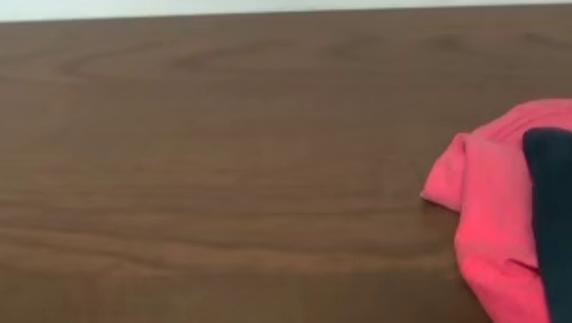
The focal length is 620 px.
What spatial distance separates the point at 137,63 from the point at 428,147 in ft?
0.869

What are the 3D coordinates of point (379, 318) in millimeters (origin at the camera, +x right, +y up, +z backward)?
(45, -76, -305)

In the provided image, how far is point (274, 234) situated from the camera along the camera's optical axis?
355 millimetres

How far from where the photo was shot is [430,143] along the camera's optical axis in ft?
1.368

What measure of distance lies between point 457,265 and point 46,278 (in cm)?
22.1

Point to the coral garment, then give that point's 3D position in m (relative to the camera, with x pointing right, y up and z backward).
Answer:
(502,202), at (0.113, -0.021, -0.324)

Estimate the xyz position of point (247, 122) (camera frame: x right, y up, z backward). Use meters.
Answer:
(-0.028, 0.029, -0.448)

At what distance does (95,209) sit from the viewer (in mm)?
381

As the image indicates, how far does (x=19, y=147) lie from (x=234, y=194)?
17.2 centimetres

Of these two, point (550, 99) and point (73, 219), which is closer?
point (73, 219)

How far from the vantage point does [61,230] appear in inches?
14.51

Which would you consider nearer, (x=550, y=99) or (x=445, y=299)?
(x=445, y=299)

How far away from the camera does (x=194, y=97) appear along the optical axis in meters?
0.480

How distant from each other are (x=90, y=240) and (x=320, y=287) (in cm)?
13.9

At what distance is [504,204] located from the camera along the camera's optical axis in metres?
0.322

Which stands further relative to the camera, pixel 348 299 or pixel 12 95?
pixel 12 95

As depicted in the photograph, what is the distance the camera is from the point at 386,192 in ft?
1.242

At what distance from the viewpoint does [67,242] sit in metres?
0.361
